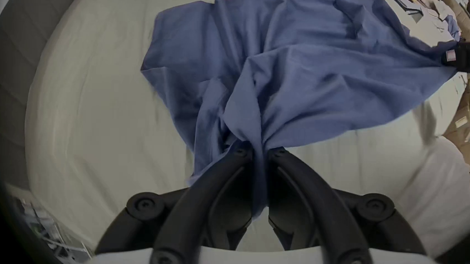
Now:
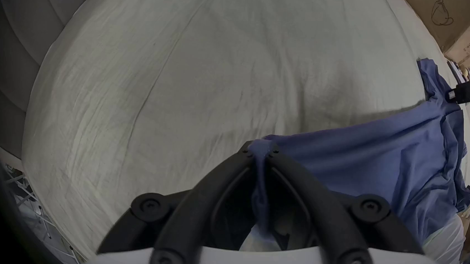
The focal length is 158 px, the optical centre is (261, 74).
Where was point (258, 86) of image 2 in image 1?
[139, 45]
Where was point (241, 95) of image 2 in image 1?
[129, 54]
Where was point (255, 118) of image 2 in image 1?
[135, 64]
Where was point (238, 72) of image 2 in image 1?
[130, 41]
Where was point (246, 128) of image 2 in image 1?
[130, 71]
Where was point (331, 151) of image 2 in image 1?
[180, 69]
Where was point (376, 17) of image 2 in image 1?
out of view
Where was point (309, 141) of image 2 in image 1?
[160, 65]
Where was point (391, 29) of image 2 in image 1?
out of view
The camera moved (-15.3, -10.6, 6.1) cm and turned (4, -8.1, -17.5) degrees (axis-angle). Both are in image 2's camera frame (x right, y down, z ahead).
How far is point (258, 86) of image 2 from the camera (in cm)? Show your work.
In image 1: (139, 45)
Lens distortion: too large to triangulate
Estimated depth ≈ 18.9 cm
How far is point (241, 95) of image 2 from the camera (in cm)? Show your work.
In image 1: (129, 54)
Lens distortion: too large to triangulate
Estimated depth ≈ 18.1 cm
